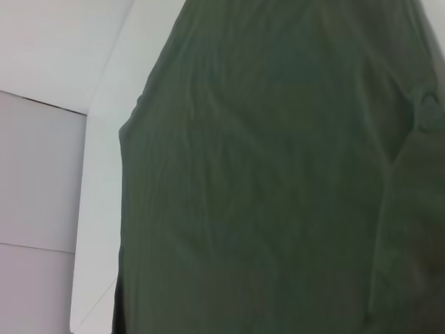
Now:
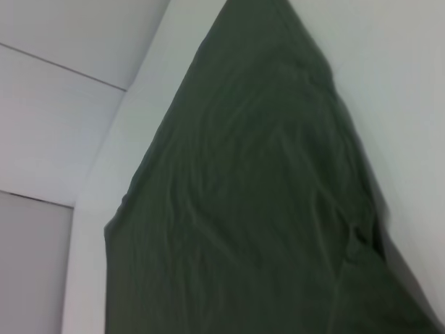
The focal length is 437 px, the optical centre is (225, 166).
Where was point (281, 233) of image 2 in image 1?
[317, 114]
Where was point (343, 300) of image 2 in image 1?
[392, 172]
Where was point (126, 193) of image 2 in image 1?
[141, 94]
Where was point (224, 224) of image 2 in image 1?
[250, 112]
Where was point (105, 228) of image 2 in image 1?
[120, 131]
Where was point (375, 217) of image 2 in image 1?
[437, 82]
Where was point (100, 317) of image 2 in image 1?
[117, 216]
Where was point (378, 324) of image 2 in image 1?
[435, 193]
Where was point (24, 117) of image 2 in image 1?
[32, 14]
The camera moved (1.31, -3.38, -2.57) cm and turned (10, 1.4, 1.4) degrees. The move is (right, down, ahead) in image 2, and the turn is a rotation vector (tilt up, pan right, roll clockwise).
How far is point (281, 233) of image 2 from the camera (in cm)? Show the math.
Same point in image 1: (317, 114)
Lens distortion: small
Corrected for the turn = (317, 114) rotated by (-10, -1.4, -1.4) degrees = (305, 189)
Disparity in y = 189 − 233 = -44 px
Pixels from centre = 189 − 166 = 23 px
Depth = (focal length × move down − pixels from centre × move ahead) / disparity = (437 × (-3.38) − 23 × (-2.57)) / (-44) = (-1477.06 − (-59.11)) / (-44) = -1417.95 / (-44) = 32.2 cm
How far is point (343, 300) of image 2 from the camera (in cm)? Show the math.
Same point in image 1: (392, 172)
Lens distortion: small
Corrected for the turn = (392, 172) rotated by (-10, -1.4, -1.4) degrees = (384, 245)
Disparity in y = 245 − 300 = -55 px
Pixels from centre = 245 − 166 = 79 px
Depth = (focal length × move down − pixels from centre × move ahead) / disparity = (437 × (-3.38) − 79 × (-2.57)) / (-55) = (-1477.06 − (-203.03)) / (-55) = -1274.03 / (-55) = 23.2 cm
